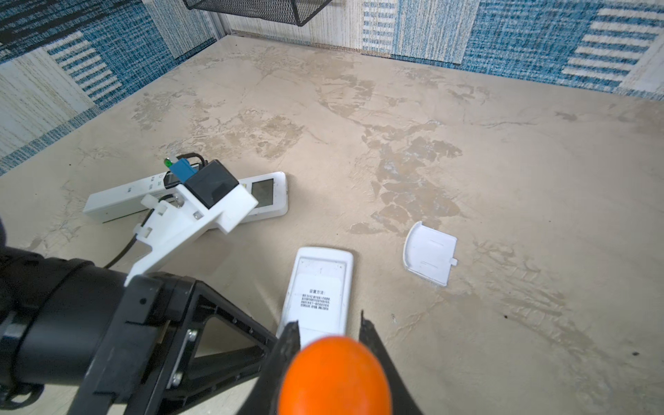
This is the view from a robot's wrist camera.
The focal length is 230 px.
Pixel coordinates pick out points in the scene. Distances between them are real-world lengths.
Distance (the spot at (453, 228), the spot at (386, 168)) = 0.100m
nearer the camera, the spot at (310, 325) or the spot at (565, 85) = the spot at (310, 325)
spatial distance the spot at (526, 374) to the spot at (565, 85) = 0.412m
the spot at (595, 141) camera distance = 0.274m
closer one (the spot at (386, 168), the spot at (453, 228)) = the spot at (453, 228)
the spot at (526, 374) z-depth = 0.167m
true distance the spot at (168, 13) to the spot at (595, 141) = 0.842m
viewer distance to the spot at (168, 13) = 0.565m
